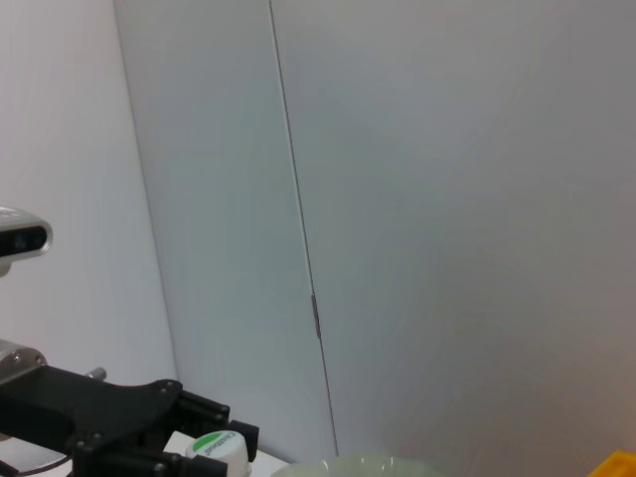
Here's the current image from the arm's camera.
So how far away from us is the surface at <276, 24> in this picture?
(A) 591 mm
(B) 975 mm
A
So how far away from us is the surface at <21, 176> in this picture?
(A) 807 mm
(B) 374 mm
A
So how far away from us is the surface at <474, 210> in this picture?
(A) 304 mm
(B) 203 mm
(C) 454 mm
C
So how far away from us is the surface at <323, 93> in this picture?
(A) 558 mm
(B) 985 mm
A
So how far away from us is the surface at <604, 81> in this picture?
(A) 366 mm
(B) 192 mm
A
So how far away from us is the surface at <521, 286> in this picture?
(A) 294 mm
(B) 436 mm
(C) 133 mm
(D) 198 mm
B
